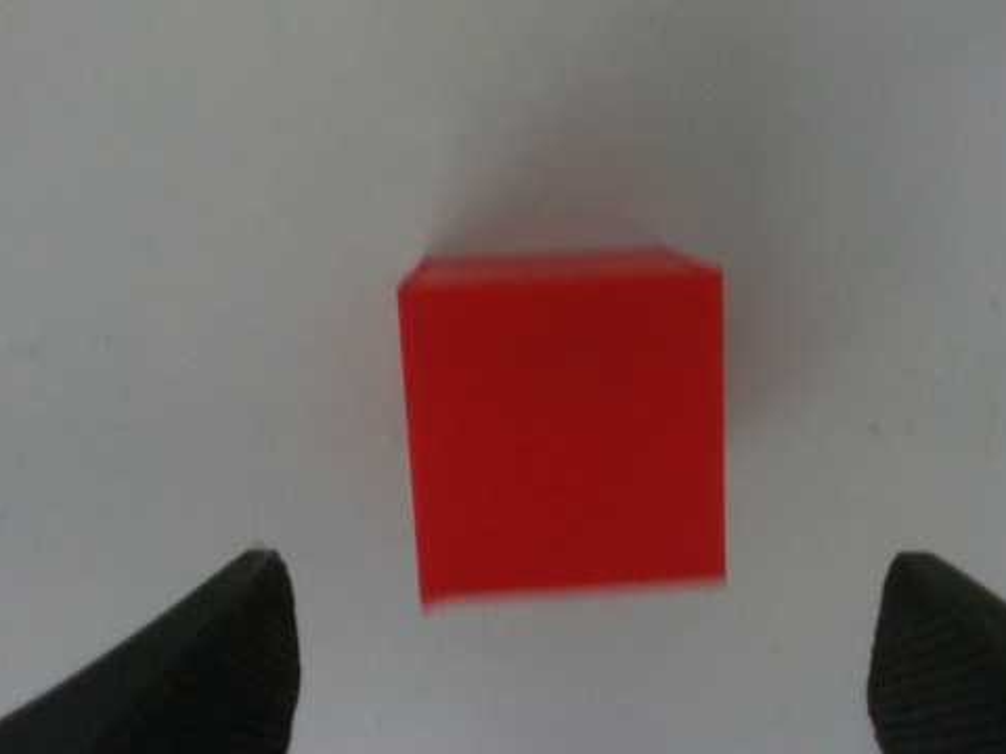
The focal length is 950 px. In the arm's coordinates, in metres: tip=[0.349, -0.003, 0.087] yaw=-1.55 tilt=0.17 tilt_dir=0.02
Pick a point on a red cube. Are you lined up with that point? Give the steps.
Red cube: pixel (562, 344)
Spot straight below the gripper: (575, 543)
Offset right in the picture ≈ -0.002 m
Offset up in the picture ≈ 0.032 m
Picture right, in the arm's axes = (cos(yaw), sin(yaw)) = (cos(-1.55), sin(-1.55)) = (0.021, -1.000)
Picture up, in the arm's axes = (-sin(yaw), cos(yaw)) = (1.000, 0.021)
Move = offset right × picture right + offset up × picture up = -0.002 × (0.021, -1.000) + 0.032 × (1.000, 0.021) = (0.032, 0.003) m
Target = tip + move = (0.349, -0.003) + (0.032, 0.003) = (0.381, 0.000) m
Distance to move = √(0.032² + 0.003²) = 0.032 m
Lined up (within 0.02 m)? 0.032 ≥ 0.02, so no
